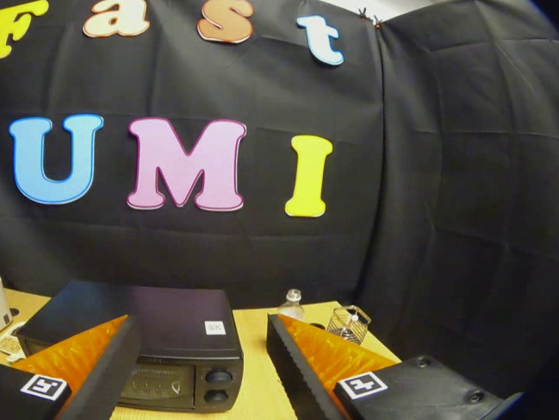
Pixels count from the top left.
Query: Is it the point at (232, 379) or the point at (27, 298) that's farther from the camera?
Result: The point at (27, 298).
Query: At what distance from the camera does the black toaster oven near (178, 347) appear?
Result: Roughly 316 mm.
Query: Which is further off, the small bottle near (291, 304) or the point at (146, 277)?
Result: The point at (146, 277).
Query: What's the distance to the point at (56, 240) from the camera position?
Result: Roughly 670 mm.
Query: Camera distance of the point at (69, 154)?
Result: Roughly 655 mm.
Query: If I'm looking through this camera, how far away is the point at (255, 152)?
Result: Roughly 878 mm.
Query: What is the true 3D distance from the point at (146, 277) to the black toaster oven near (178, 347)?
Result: Roughly 560 mm.
